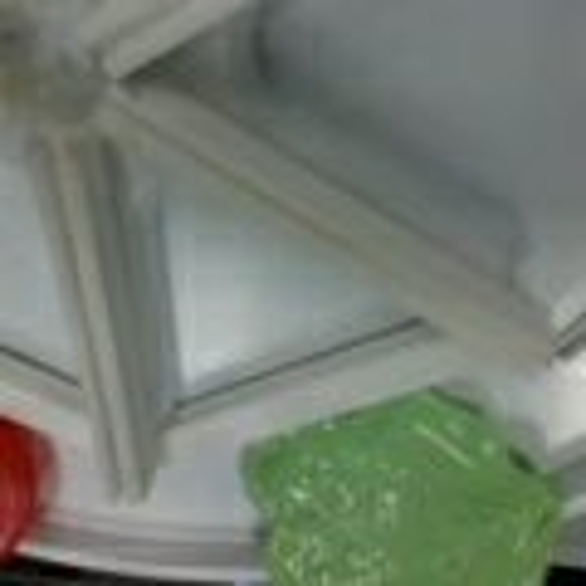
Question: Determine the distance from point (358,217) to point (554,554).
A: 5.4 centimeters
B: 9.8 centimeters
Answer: B

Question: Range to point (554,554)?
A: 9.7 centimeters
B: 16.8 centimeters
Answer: B

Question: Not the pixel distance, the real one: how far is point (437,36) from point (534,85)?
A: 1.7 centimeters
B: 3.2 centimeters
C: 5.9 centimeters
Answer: A

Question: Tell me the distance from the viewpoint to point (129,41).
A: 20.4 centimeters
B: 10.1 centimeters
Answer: B

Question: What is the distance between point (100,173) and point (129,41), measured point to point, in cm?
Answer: 2.5 centimeters

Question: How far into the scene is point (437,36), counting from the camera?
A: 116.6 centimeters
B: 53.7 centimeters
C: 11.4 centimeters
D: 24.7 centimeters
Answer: C

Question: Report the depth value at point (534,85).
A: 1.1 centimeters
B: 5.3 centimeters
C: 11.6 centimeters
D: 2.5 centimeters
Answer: C

